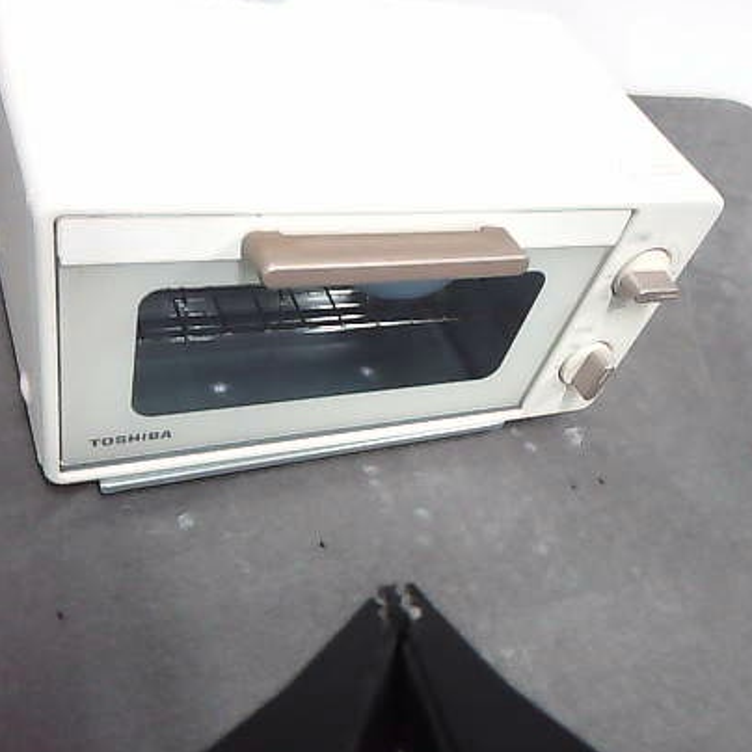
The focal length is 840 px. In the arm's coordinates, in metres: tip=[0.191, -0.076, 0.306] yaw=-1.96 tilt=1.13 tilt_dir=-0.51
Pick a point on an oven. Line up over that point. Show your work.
Oven: pixel (311, 107)
Going straight down, the gripper lands: below the image
Offset right in the image ≈ -0.022 m
Offset up in the image ≈ 0.333 m
Image right, in the arm's axes = (cos(yaw), sin(yaw)) = (cos(-1.96), sin(-1.96)) = (-0.379, -0.925)
Image up, in the arm's axes = (-sin(yaw), cos(yaw)) = (0.925, -0.379)
Move = offset right × image right + offset up × image up = -0.022 × (-0.379, -0.925) + 0.333 × (0.925, -0.379) = (0.316, -0.106) m
Target = tip + move = (0.191, -0.076) + (0.316, -0.106) = (0.507, -0.182) m
Distance to move = √(0.316² + (-0.106)²) = 0.333 m
Lined up before the move (within 0.02 m)? 0.333 ≥ 0.02, so no
